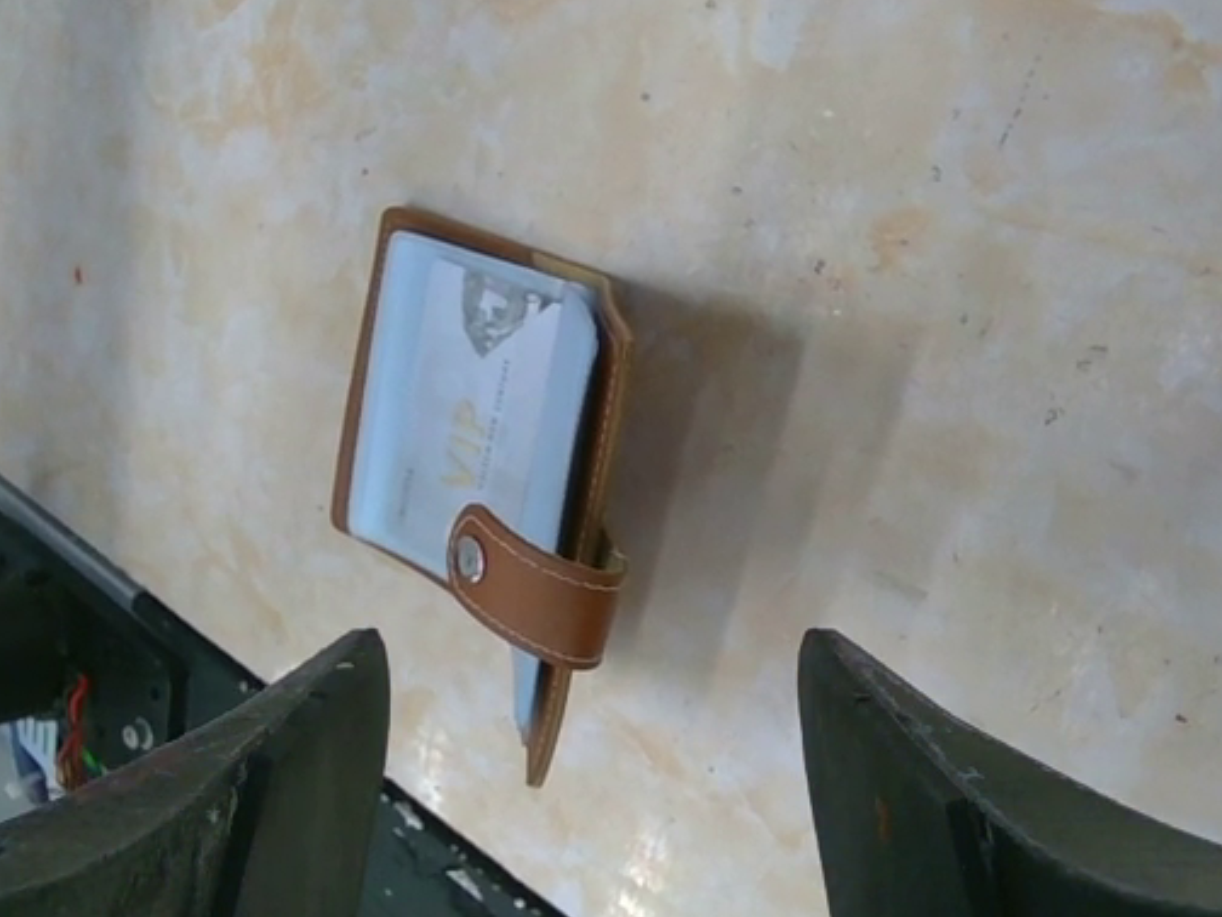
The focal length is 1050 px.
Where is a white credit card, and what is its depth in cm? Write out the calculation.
Pixel: (481, 335)
Endpoints: (436, 576), (500, 259)
Span in pixels = sqrt((500 - 436)**2 + (576 - 259)**2) = 323 px
Real span ~ 9.4 cm
Distance from the camera = focal length * real span / span in pixels = 1050 * 9.4 / 323 = 30.6 cm
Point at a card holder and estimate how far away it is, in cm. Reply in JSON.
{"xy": [539, 593], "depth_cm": 20.1}
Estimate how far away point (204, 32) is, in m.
0.366
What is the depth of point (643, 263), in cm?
26.5
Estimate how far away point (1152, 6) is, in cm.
18.9
